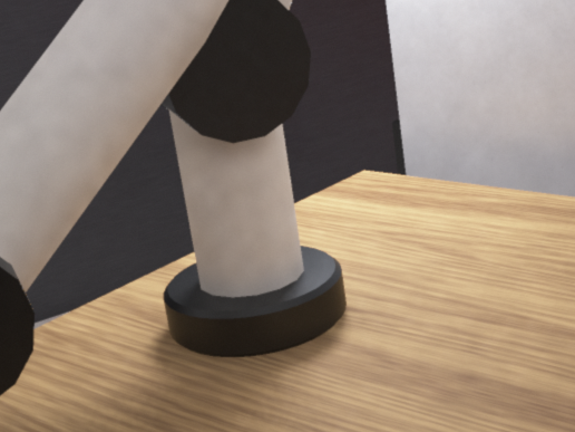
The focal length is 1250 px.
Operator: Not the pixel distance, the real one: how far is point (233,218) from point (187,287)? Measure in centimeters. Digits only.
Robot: 7.9
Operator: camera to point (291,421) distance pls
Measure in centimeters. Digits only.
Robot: 76.1
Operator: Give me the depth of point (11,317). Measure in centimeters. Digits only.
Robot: 70.2
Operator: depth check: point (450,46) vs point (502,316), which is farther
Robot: point (450,46)
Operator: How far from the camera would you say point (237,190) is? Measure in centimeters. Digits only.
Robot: 84.4
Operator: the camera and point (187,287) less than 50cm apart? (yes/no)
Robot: no
